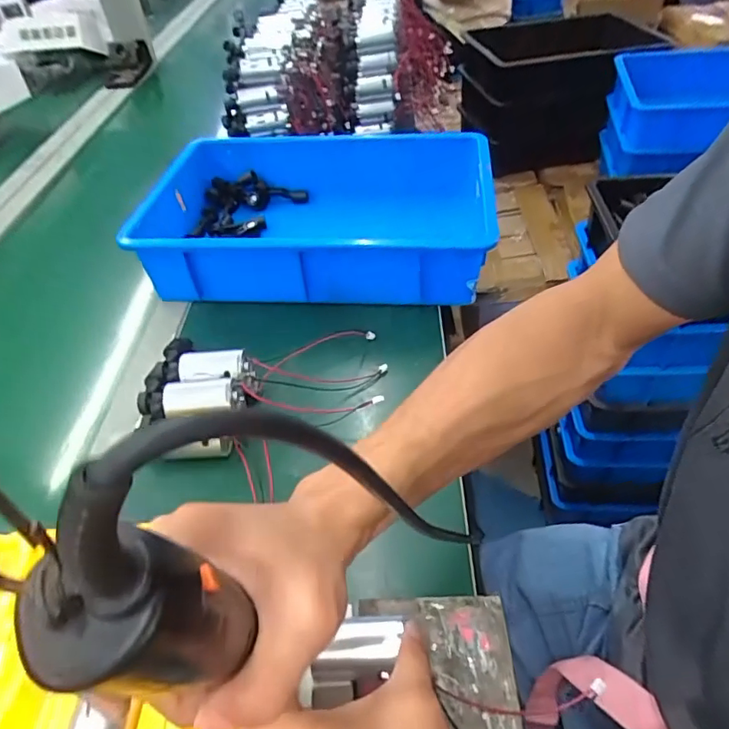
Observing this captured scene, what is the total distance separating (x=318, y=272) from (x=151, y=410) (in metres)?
0.230

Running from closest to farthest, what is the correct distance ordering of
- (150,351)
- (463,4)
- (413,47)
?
1. (150,351)
2. (413,47)
3. (463,4)

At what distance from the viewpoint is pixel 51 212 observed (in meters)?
0.913

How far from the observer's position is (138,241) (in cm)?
56.7

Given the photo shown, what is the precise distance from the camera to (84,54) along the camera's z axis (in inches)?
49.79

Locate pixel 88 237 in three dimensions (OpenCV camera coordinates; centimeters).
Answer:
(-50.5, -23.3, 96.8)

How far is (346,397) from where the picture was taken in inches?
20.42

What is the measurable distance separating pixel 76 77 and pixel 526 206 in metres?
1.091

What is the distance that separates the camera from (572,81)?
134.0cm

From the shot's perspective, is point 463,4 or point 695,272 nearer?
point 695,272

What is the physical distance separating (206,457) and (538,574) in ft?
1.121

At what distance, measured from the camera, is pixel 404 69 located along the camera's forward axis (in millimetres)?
982

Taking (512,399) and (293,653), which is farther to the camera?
(512,399)

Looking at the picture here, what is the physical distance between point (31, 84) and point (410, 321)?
111.2 centimetres

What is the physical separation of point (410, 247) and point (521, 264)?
614mm

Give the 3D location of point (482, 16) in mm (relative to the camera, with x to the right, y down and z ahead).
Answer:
(429, -1268, 1925)

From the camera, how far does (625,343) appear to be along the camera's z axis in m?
0.329

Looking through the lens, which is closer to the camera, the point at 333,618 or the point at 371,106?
the point at 333,618

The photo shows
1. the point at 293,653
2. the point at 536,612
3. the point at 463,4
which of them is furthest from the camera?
the point at 463,4

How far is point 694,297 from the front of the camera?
0.286 metres

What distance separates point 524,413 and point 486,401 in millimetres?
29

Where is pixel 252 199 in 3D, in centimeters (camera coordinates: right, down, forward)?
(-16.3, -24.1, 77.0)

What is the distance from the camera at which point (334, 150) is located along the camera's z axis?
0.741 meters
